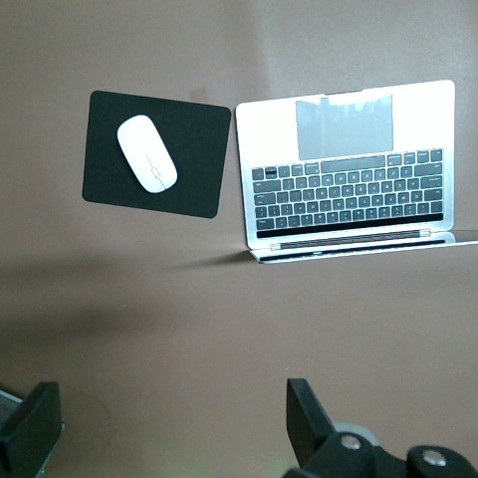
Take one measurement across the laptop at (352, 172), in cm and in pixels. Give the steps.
Actual size ≈ 30.3 cm
Edge pixels: (242, 184), (454, 161)
Size in pixels = √((454 − 242)² + (184 − 161)²) = 213 px
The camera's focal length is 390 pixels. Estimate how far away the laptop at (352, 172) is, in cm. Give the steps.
Distance = focal length × actual size ÷ size in pixels = 390 × 30.3 ÷ 213 = 55.5 cm
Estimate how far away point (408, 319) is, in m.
0.592
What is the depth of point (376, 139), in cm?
54.5
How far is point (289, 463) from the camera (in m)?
0.644
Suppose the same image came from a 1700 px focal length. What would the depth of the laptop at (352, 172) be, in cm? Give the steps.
Distance = focal length × actual size ÷ size in pixels = 1700 × 30.3 ÷ 213 = 241.8 cm
